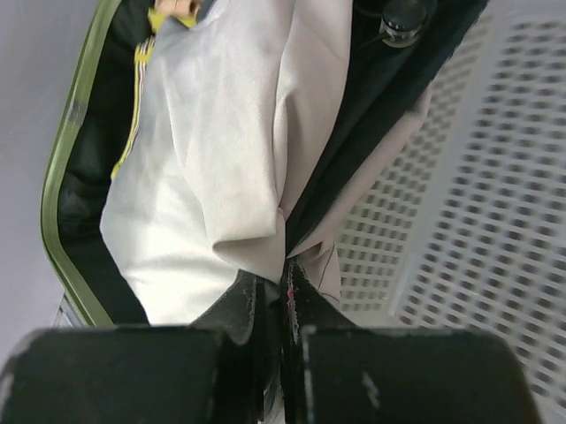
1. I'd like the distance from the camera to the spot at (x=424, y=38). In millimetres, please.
133 mm
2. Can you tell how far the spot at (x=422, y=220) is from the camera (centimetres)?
29.1 cm
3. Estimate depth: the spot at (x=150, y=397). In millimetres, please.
30 mm
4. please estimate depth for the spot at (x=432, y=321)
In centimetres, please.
28.3 cm
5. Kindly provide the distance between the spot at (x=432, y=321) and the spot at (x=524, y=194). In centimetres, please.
12.1 cm
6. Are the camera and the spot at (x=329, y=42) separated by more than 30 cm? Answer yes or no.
no
